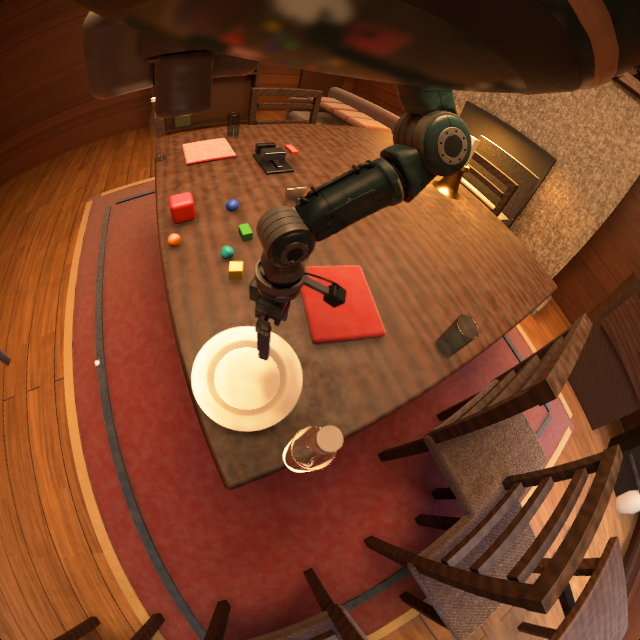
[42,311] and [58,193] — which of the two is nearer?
[42,311]

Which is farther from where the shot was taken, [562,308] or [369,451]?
[562,308]

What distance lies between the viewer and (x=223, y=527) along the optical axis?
2.871 feet

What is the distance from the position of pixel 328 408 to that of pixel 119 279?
5.407 ft

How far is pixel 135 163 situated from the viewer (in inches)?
87.74

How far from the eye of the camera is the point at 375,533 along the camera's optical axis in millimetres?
967

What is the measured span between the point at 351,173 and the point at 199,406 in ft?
1.47

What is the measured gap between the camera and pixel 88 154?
7.591 feet

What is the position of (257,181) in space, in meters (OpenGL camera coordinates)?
(-0.233, 0.516, -0.908)

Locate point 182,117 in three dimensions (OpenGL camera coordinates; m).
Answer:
(-1.861, 2.741, -2.639)

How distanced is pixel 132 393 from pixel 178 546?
76.1 cm

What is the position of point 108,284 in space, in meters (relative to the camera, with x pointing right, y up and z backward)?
(-1.363, 0.229, -1.378)

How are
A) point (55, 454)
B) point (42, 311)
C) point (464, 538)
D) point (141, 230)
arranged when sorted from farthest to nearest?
point (141, 230) → point (42, 311) → point (55, 454) → point (464, 538)

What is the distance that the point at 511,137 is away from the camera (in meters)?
1.80

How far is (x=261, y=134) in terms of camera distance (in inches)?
47.14

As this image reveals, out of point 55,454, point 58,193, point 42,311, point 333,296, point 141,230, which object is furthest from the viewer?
point 58,193

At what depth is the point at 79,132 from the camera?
226.1 cm

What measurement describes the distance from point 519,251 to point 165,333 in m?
1.90

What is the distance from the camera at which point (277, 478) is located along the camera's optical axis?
1050 millimetres

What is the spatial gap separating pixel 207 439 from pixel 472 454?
840mm

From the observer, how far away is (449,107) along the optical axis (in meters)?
0.22

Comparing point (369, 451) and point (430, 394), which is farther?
point (430, 394)

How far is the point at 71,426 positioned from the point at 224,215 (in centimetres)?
129.4
